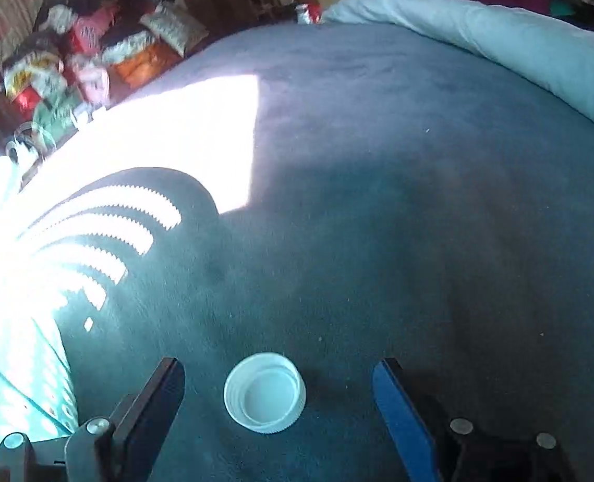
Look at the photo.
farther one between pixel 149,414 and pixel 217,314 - pixel 217,314
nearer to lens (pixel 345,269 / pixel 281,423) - pixel 281,423
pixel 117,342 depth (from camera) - 17 cm
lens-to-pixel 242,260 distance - 20 cm
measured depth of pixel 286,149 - 29 cm
